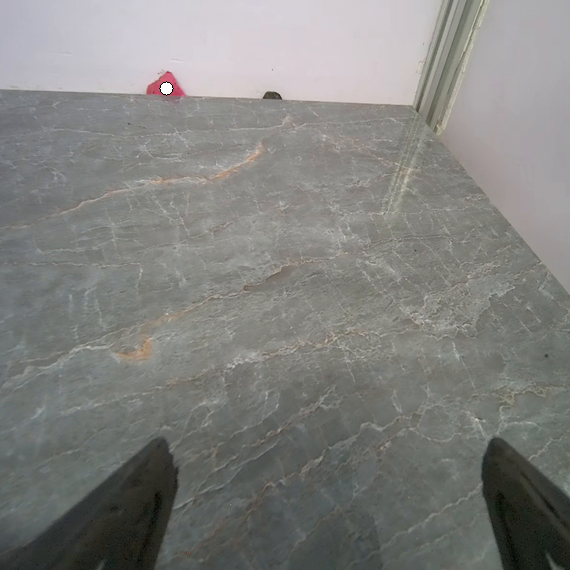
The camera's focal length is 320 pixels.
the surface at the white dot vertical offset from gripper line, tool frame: up 10.4cm
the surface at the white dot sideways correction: left 17.8cm
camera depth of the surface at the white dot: 35.1cm
